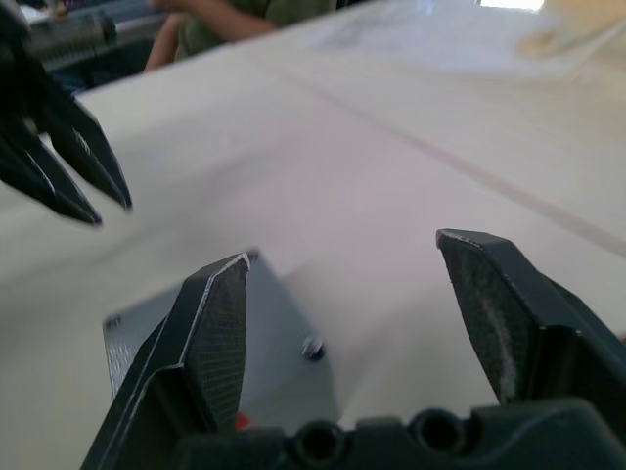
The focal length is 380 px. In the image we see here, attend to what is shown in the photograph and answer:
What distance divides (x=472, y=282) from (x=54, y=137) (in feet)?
0.619

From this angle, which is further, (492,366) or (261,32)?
(261,32)

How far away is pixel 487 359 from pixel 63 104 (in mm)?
196

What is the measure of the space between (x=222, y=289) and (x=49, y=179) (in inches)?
4.81

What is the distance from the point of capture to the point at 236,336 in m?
0.085

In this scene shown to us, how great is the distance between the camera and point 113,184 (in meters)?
0.184

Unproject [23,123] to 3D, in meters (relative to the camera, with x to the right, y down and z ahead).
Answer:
(-0.125, -0.047, 0.162)

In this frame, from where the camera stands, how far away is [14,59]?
15.6cm

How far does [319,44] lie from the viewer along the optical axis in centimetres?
60.8

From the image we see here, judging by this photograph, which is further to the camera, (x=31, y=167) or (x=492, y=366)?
(x=31, y=167)

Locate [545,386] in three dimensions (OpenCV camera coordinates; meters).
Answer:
(0.038, 0.025, 0.062)

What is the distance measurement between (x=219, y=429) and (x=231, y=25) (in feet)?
3.095

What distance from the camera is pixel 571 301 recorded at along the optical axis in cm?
6.3

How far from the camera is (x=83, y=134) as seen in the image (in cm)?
17.9

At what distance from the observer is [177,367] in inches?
2.38

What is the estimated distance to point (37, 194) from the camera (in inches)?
5.99

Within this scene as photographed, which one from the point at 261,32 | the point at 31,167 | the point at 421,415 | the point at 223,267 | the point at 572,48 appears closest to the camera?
the point at 421,415

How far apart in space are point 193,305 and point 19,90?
0.155m

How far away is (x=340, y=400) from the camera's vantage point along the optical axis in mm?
157

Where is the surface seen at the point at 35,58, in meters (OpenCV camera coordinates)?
(-0.119, -0.075, 0.161)

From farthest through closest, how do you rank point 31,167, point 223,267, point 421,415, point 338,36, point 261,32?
1. point 261,32
2. point 338,36
3. point 31,167
4. point 223,267
5. point 421,415

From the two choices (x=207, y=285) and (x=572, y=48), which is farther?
(x=572, y=48)
